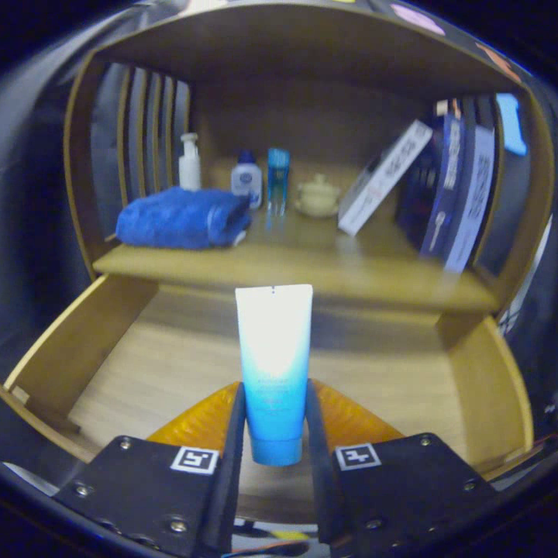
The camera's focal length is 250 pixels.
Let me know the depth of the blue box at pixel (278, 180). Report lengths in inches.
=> 15.9
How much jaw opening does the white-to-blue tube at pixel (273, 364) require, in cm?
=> 3.4
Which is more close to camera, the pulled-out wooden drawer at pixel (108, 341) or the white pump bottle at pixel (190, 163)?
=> pulled-out wooden drawer
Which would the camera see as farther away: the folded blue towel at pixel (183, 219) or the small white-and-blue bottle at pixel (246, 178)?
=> small white-and-blue bottle
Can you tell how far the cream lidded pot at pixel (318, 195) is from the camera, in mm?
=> 396
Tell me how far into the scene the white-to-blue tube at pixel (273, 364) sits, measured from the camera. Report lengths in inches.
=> 4.7
